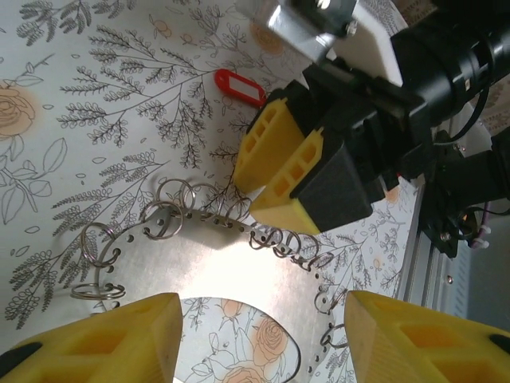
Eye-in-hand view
To be level with the red tagged key seen at (240,87), the gripper must still advance 0.191 m.
The lateral offset of the red tagged key seen at (240,87) from the gripper fingertips is 0.017 m to the left.
In the gripper's camera frame, the direction toward the red tagged key seen at (240,87) is up.
